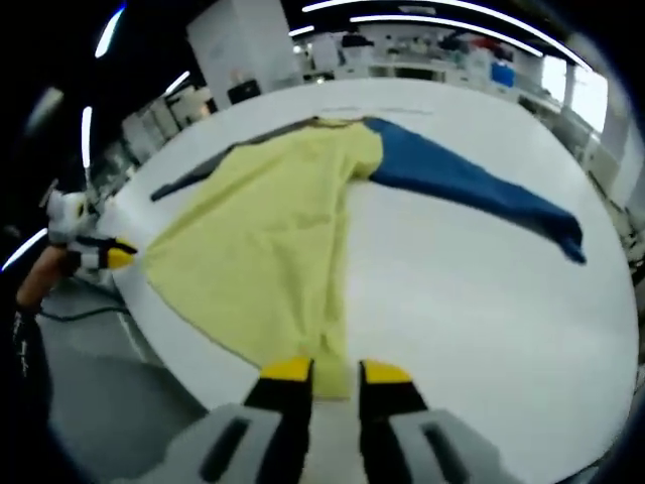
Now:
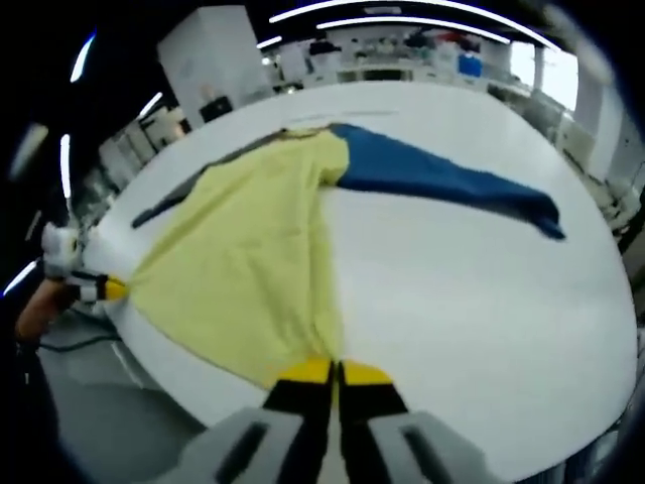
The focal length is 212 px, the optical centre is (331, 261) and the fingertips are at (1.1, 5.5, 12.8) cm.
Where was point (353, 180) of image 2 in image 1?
[386, 176]
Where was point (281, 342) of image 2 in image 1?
[297, 330]
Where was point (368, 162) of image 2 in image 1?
[402, 160]
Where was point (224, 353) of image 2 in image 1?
[235, 336]
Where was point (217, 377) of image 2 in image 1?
[225, 361]
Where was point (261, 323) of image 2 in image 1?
[279, 308]
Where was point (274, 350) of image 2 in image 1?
[289, 337]
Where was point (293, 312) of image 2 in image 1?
[312, 300]
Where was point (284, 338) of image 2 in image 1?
[300, 326]
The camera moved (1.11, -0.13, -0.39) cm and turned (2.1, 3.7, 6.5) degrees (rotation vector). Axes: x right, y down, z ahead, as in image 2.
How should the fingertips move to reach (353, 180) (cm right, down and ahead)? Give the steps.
Same point in image 1: (386, 176)
Lens distortion: small
Corrected for the turn = (386, 176) rotated by (-2.1, -3.7, -6.5) degrees = (362, 181)
Parallax in x = 362 − 353 = 9 px, too small to triangulate
Depth ≈ 23.0 cm
Right of the camera ≈ 2.6 cm
Down from the camera ≈ -9.3 cm
From the fingertips = (right, down, depth) − fingertips = (2.6, -9.3, 23.0) − (1.1, 5.5, 12.8) = (1.5, -14.8, 10.2) cm
Between the fingers? no
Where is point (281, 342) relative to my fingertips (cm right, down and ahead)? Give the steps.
Same point in image 1: (297, 330)
Lens distortion: too large to triangulate
Depth ≈ 13.5 cm
Right of the camera ≈ -3.4 cm
Down from the camera ≈ 5.5 cm
From the fingertips = (right, down, depth) − fingertips = (-3.4, 5.5, 13.5) − (1.1, 5.5, 12.8) = (-4.5, 0.0, 0.7) cm
Between the fingers? maybe
